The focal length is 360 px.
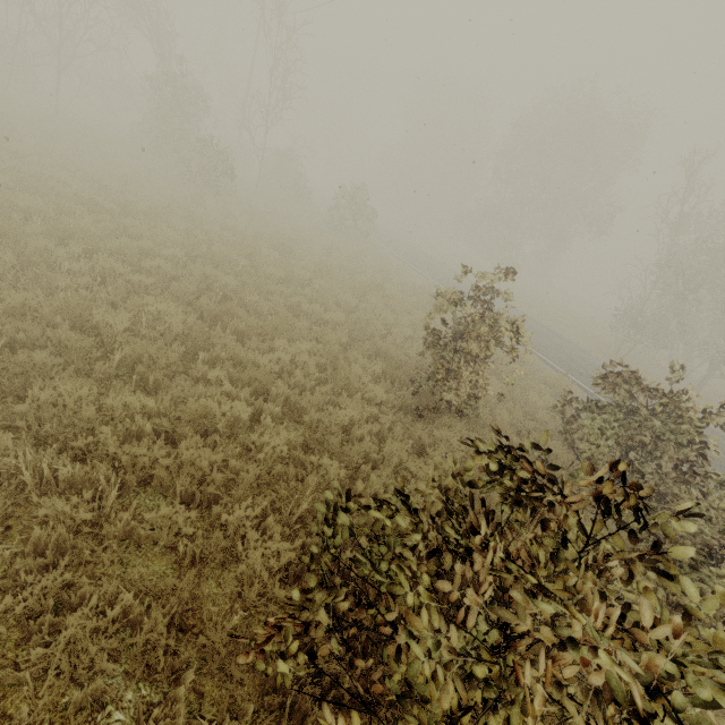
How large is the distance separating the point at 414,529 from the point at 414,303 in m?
12.3

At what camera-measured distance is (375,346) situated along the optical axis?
361 inches

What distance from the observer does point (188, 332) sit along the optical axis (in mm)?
6445

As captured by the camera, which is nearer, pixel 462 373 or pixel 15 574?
pixel 15 574

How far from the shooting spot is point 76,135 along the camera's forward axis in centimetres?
1714

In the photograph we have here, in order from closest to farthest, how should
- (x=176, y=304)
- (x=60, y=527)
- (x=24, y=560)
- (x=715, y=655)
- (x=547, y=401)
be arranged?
1. (x=715, y=655)
2. (x=24, y=560)
3. (x=60, y=527)
4. (x=176, y=304)
5. (x=547, y=401)

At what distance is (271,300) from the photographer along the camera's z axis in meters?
9.52

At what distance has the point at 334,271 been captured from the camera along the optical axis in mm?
14367

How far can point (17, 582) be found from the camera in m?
2.89

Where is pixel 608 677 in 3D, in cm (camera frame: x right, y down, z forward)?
(80, 103, 118)

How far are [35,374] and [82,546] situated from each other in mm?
2474

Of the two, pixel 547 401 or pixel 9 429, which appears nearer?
pixel 9 429

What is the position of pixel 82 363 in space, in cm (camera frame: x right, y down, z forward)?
(-408, 1, 528)

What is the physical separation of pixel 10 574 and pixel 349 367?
5.64 m

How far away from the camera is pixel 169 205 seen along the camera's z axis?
1353cm

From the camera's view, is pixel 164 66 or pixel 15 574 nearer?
pixel 15 574

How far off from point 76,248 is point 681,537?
1228cm

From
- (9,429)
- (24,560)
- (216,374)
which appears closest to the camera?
(24,560)

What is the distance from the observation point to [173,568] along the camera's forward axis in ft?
11.6

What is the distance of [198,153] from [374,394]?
54.9ft

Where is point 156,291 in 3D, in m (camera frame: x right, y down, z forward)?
(-4.33, -1.49, 7.63)

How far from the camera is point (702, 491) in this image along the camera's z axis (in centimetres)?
536
